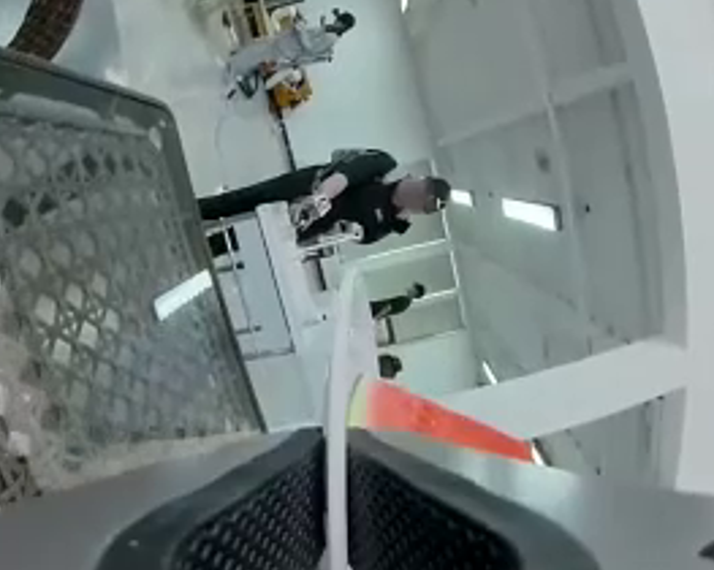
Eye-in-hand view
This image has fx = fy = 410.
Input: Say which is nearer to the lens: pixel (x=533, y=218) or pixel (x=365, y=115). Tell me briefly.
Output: Looking at pixel (x=533, y=218) and pixel (x=365, y=115), what sits nearer the lens is pixel (x=533, y=218).
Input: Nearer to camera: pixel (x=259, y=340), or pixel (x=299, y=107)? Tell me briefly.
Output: Of pixel (x=259, y=340) and pixel (x=299, y=107), the one in front from the camera's view is pixel (x=259, y=340).
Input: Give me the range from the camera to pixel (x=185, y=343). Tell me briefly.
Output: Looking through the camera, pixel (x=185, y=343) is about 0.51m away.
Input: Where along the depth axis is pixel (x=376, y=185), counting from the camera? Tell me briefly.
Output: Seen from the camera, pixel (x=376, y=185) lies at a depth of 2.09m.
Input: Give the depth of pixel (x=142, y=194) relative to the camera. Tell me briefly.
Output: Looking through the camera, pixel (x=142, y=194) is about 0.47m away.
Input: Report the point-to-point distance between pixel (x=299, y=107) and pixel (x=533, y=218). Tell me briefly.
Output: The 3D distance between pixel (x=299, y=107) and pixel (x=533, y=218) comes to 3.45m.
